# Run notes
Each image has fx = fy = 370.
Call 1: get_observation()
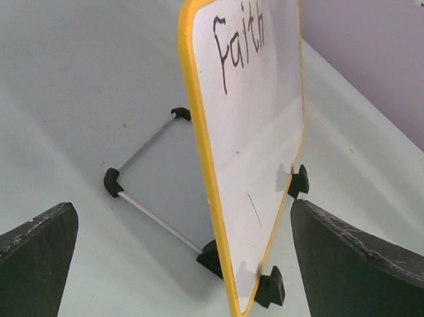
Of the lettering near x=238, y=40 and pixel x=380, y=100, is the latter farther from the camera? yep
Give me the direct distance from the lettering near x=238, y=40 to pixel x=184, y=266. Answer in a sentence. The estimated distance from pixel x=184, y=266 to the lettering near x=238, y=40 is 6.9in.
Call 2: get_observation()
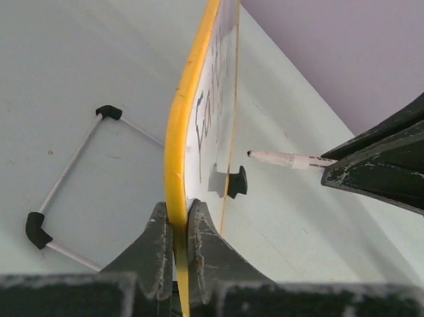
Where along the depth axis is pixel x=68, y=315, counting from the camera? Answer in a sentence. The range from the camera to pixel x=68, y=315 is 1.2in.
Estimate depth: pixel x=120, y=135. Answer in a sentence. The image puts pixel x=120, y=135 at a depth of 13.7in.
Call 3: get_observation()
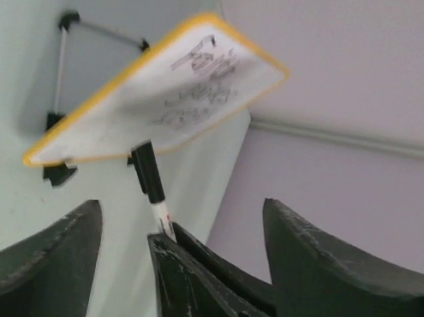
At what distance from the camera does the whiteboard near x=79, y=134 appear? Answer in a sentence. The range from the camera to the whiteboard near x=79, y=134 is 12.5in.
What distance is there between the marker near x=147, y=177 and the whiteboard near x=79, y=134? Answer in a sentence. The real-world distance between the marker near x=147, y=177 and the whiteboard near x=79, y=134 is approximately 4.3in.
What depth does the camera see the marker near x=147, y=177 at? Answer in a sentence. Looking through the camera, the marker near x=147, y=177 is about 9.6in away.
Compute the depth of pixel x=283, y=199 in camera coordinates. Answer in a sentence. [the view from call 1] The depth at pixel x=283, y=199 is 15.2in.
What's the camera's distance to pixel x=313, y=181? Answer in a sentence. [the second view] Along the camera's viewing axis, pixel x=313, y=181 is 21.6in out.
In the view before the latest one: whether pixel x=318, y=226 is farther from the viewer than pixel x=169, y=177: yep
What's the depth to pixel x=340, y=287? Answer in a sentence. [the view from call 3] From where the picture was taken, pixel x=340, y=287 is about 2.8in away.
